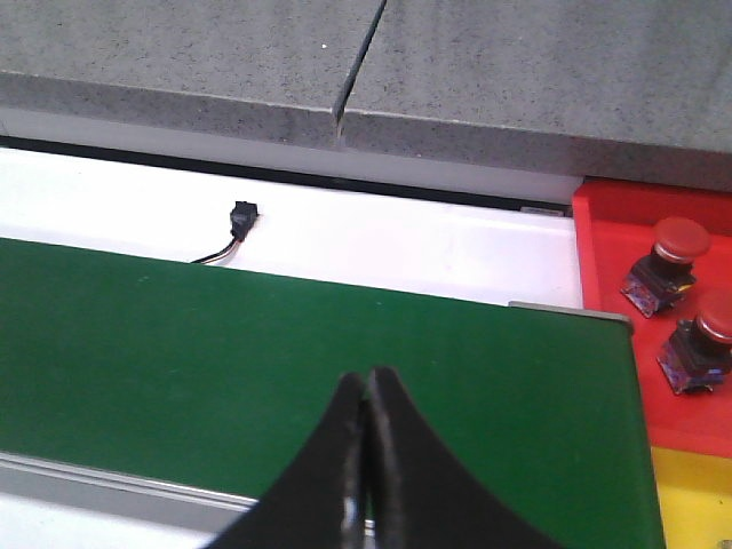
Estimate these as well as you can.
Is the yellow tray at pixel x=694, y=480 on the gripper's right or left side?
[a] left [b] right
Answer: [b] right
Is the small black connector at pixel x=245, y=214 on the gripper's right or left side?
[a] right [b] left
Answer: [b] left
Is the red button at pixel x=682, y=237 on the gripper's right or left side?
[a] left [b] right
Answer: [b] right
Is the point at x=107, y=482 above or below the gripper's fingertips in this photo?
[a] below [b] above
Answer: [a] below
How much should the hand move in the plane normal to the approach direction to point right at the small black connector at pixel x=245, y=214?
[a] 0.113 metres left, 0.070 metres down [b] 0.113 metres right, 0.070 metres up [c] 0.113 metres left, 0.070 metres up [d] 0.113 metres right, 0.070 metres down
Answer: [a] 0.113 metres left, 0.070 metres down
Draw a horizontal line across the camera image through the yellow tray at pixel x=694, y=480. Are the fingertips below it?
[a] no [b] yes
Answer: [a] no
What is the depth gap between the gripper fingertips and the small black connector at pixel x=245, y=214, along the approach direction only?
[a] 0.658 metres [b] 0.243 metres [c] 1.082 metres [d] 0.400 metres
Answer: [d] 0.400 metres
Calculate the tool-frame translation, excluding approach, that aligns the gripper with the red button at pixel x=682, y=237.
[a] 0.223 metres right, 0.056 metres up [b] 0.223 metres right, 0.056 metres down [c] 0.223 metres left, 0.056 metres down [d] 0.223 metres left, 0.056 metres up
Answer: [b] 0.223 metres right, 0.056 metres down
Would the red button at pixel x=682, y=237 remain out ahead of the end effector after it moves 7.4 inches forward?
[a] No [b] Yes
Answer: [b] Yes
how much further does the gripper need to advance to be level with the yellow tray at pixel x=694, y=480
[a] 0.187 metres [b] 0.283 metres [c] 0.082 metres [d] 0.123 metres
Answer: [a] 0.187 metres
